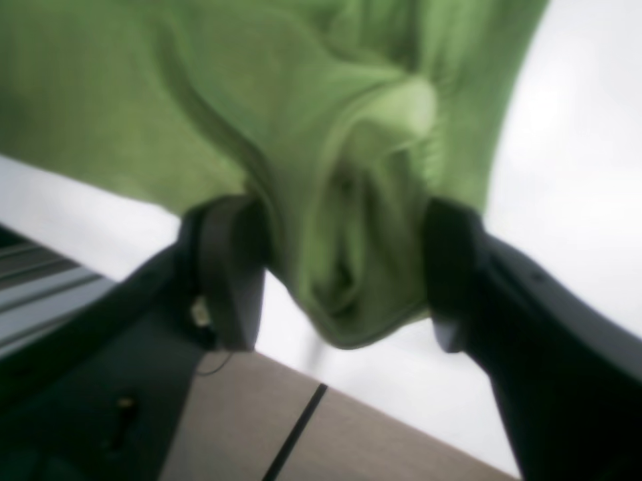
Which one is less deep in the scene, the surface at 481,347 or the surface at 371,457?
=> The surface at 481,347.
Tell me the distance from the viewpoint to the surface at 548,292. [centimetres] A rough figure will do. Write numbers in words.
=> Seven centimetres.
Estimate the distance from the camera to the surface at 523,23. [centimetres] A rough figure will do. Write numbers in words.
=> Twelve centimetres.
how far away is the surface at 16,260 from the camera in this shot
[centimetres] A rough figure will do. Write numbers in words.
=> Twenty-nine centimetres.
Estimate the camera's range to the surface at 19,251. [centimetres] A rough figure will do. Write numbers in words.
=> Thirty centimetres.
Tell me how far into the scene the surface at 269,316 sits, measured from the camera. [centimetres] A rough figure will do. Write numbers in words.
=> Nineteen centimetres.
Any idea how far the surface at 269,316 is from the surface at 371,457 (centimetres)? A rough figure will do. Write numbers in words.
=> One hundred one centimetres.
